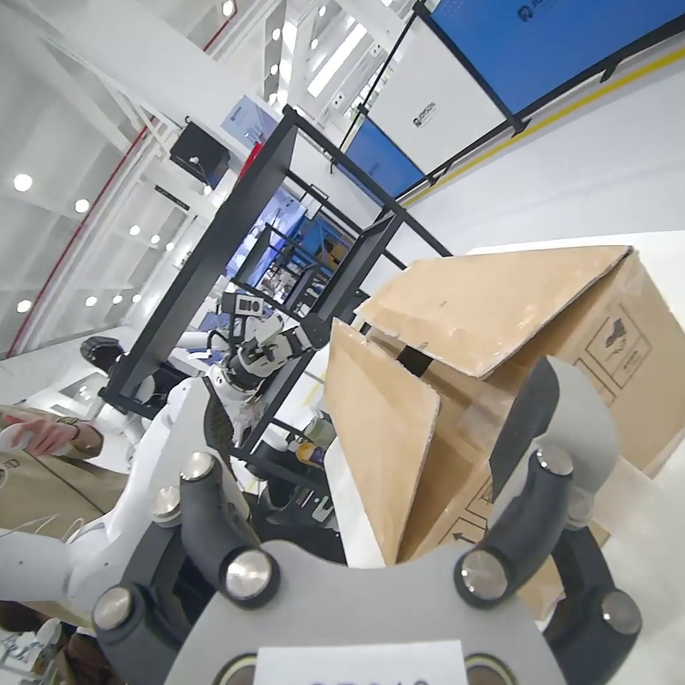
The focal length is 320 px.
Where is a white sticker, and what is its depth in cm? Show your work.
Position in the image: (415, 665)
Endpoints: (256, 665), (464, 665)
Size in pixels = 464 - 256 = 208 px
Actual size ≈ 3.1 cm
Distance = focal length * actual size / size in pixels = 320 * 3.1 / 208 = 4.8 cm
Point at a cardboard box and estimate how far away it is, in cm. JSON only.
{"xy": [479, 349], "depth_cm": 19.5}
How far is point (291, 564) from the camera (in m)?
0.06
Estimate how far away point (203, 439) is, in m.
0.09
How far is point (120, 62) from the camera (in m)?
2.48
